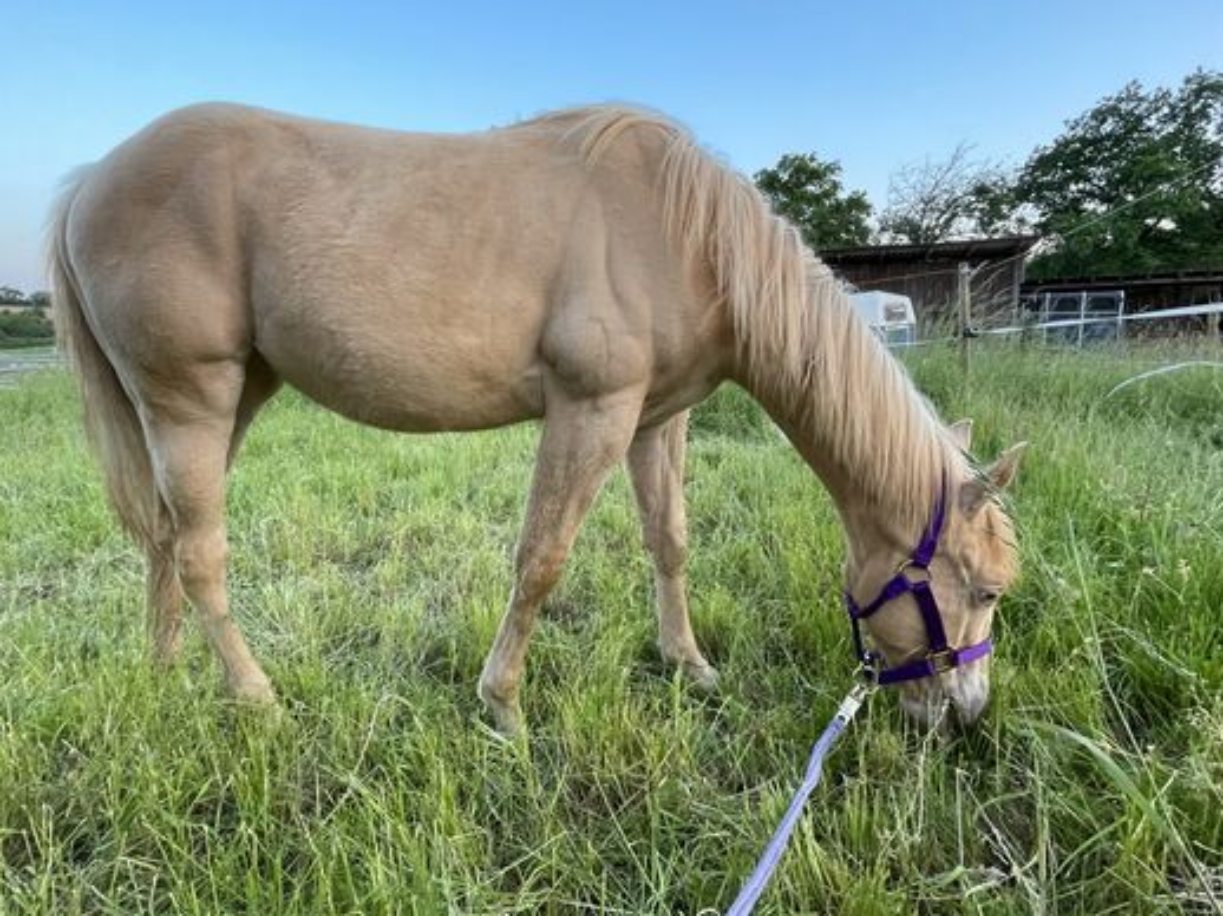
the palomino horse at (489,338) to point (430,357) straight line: 12 centimeters.
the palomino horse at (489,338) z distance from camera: 145 centimeters.
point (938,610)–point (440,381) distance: 103 centimeters.
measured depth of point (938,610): 143 centimeters.
